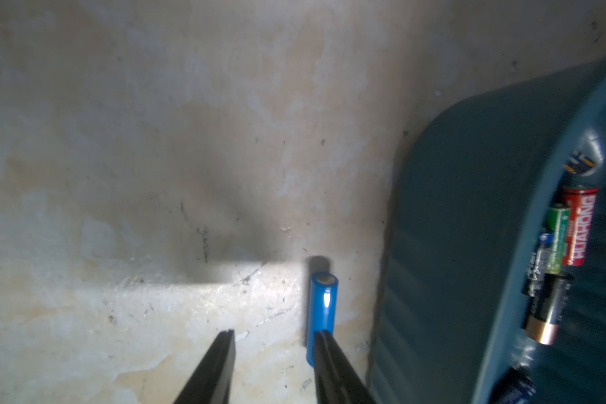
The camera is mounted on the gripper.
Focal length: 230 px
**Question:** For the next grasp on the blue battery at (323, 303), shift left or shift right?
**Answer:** Right.

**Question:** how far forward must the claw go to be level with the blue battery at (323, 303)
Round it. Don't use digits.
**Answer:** One inch.

